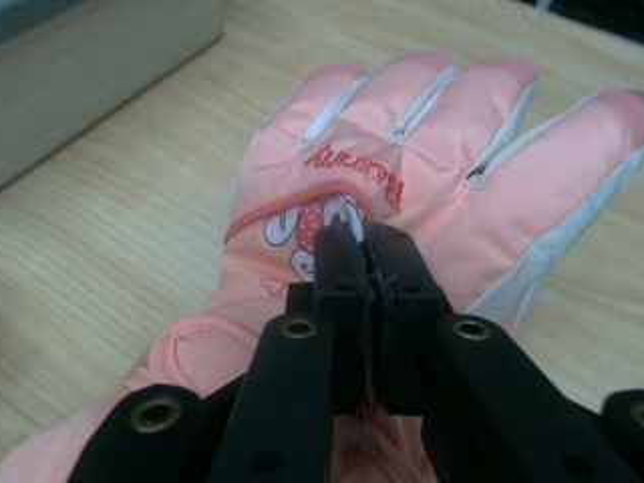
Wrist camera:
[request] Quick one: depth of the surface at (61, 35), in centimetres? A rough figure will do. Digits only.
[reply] 22
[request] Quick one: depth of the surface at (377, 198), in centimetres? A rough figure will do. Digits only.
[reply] 14
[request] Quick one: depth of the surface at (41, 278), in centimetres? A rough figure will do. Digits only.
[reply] 22
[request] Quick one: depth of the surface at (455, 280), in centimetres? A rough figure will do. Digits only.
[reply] 13
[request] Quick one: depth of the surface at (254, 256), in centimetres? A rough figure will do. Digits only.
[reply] 16
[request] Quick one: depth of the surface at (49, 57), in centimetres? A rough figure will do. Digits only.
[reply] 22
